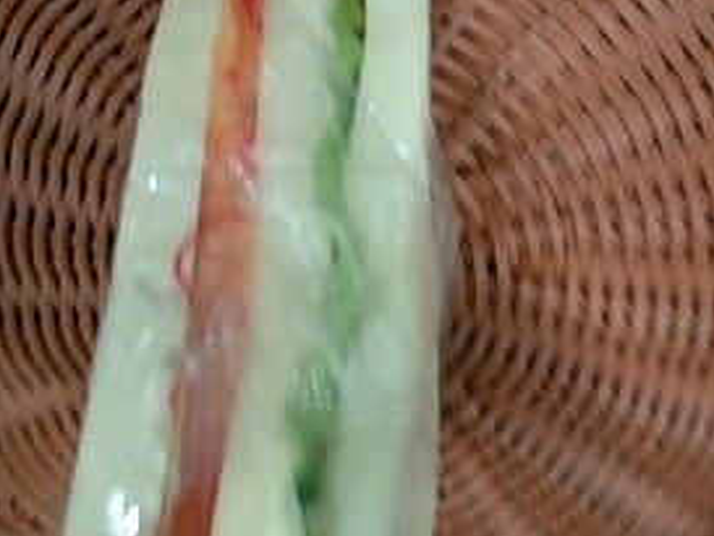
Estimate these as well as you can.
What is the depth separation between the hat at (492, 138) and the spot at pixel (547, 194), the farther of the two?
hat not visible
Can you tell how far the spot at pixel (325, 477) is from the camera?
6 in
Give a pixel on the sandwich, and its distance along the optical axis in inches.
(270, 367), 6 in
